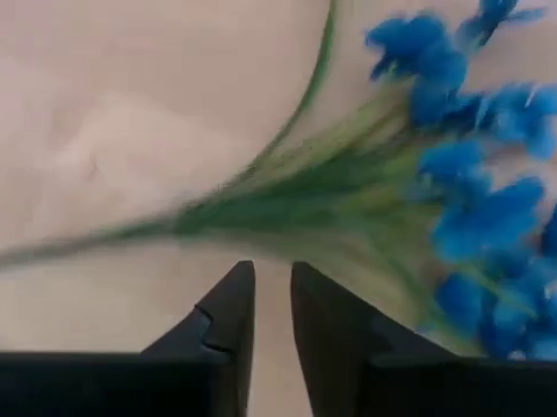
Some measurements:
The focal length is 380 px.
### how much the gripper must go left-right, up-down and front-back for touching the flower at <486, 226>?
a) 7.8 cm to the right; 0.3 cm up; 2.8 cm forward b) 7.8 cm to the left; 0.3 cm up; 2.8 cm forward
a)

### Robot, is the stem at <60, 248> under 6 cm from your finger tips?
a) No b) Yes
a)

